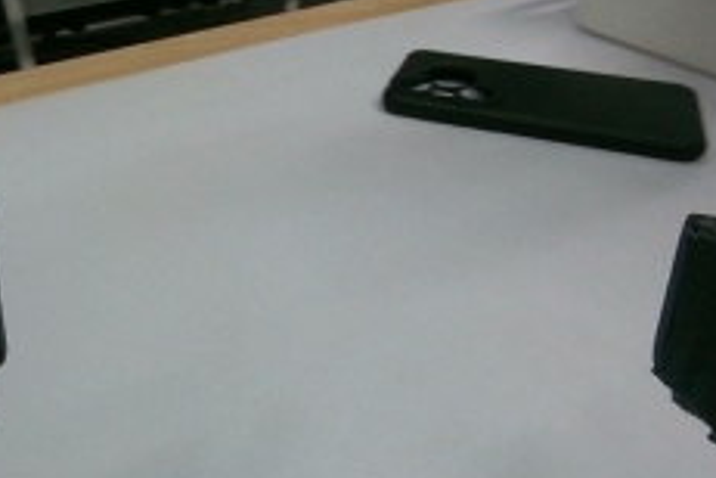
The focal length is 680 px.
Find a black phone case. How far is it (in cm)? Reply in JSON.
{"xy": [602, 110], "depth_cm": 35.6}
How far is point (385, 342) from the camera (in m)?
0.24
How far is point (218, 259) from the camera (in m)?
0.28
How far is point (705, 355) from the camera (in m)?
0.09
